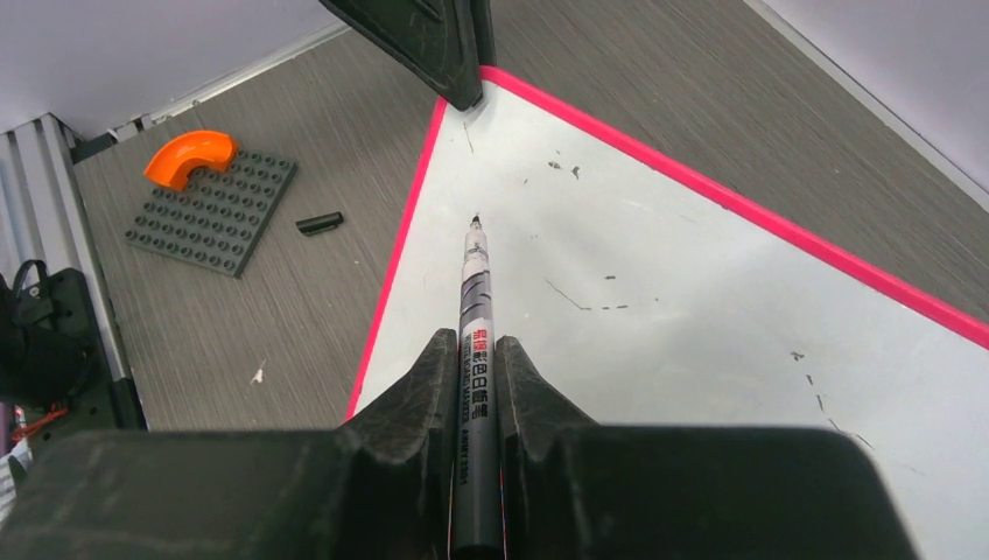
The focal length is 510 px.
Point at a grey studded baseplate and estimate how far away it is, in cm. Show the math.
Pixel: (210, 212)
Opposite edges: (180, 260), (240, 147)
Span in the image = √((240 − 180)² + (260 − 147)²) = 128 px
Actual span ≈ 12.7 cm
Depth = focal length × actual span / span in the image = 510 × 12.7 / 128 = 50.6 cm
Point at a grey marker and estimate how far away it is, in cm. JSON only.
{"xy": [478, 303], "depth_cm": 15.3}
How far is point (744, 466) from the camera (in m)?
0.033
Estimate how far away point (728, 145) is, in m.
0.468
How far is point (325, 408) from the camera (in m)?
0.411
